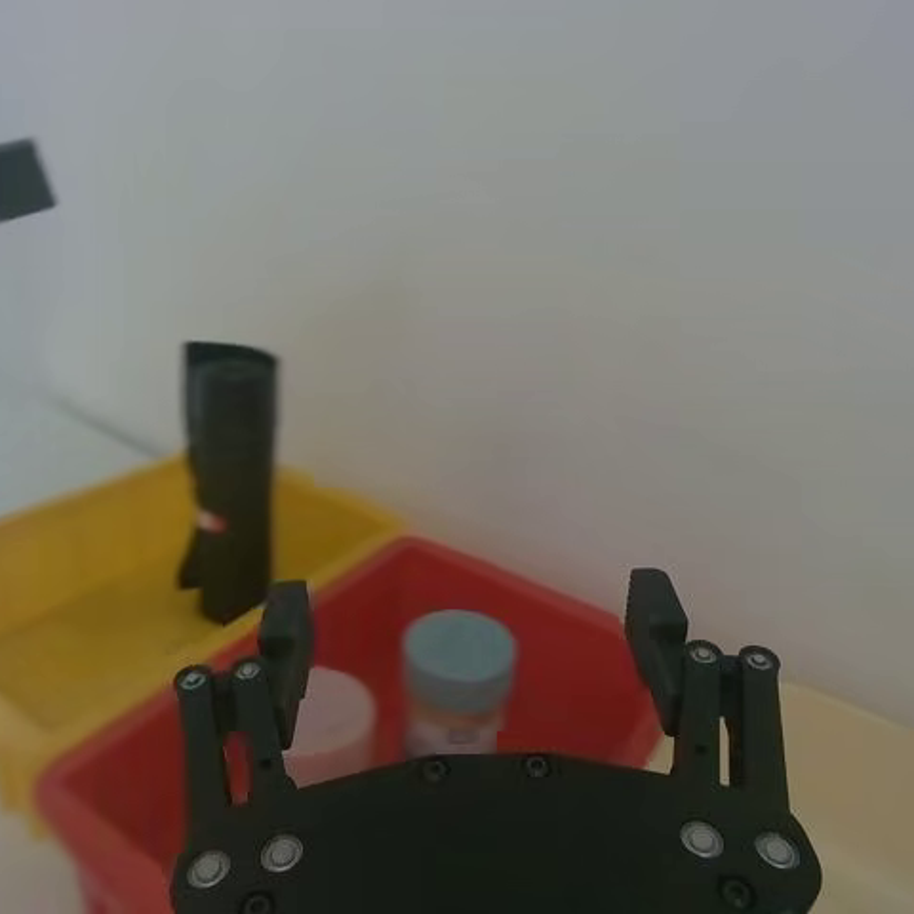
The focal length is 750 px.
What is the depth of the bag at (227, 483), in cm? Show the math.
Real size ≈ 4.1 cm
Endpoints: (192, 482), (272, 485)
Size in the image = √((272 − 192)² + (485 − 482)²) = 80 px
Distance from the camera = focal length × real size / size in the image = 750 × 4.1 / 80 = 38.4 cm
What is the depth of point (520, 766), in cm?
11.5
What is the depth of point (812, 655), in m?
0.366
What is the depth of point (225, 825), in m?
0.106
